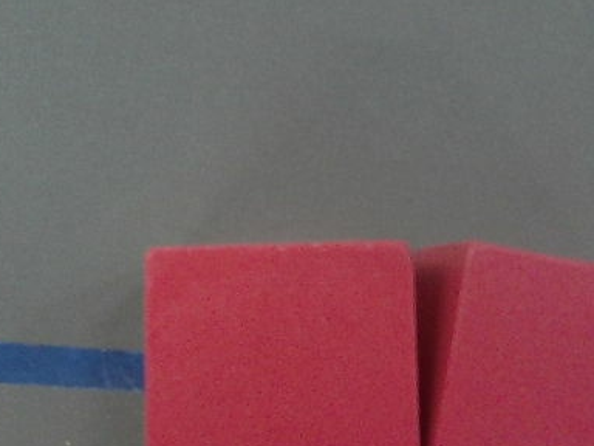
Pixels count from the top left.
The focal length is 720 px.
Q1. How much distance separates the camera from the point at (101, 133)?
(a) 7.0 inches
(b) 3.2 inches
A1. a

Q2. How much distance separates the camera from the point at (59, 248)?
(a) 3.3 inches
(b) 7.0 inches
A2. b

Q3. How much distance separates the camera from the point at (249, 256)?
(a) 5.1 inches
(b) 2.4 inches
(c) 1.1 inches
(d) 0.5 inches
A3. a

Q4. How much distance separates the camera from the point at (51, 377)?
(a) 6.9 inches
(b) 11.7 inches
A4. a

